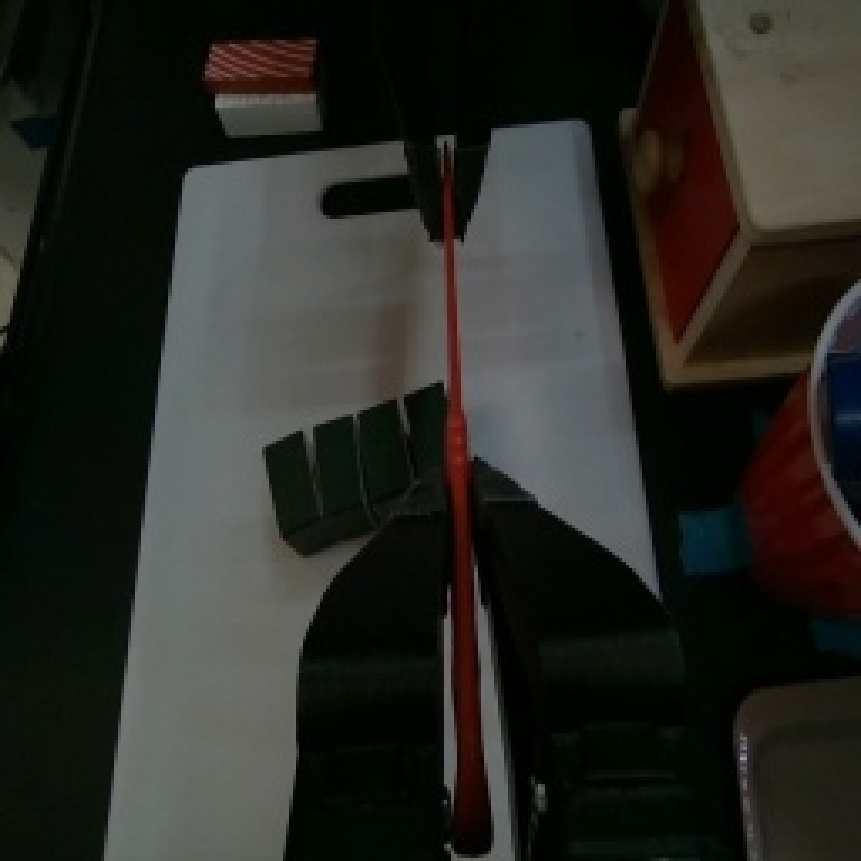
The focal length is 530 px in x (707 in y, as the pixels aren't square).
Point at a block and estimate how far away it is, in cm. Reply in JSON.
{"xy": [388, 472], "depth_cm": 26.1}
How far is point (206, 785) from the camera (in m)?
0.261
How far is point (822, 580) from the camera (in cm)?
21.4
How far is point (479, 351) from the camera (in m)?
0.323
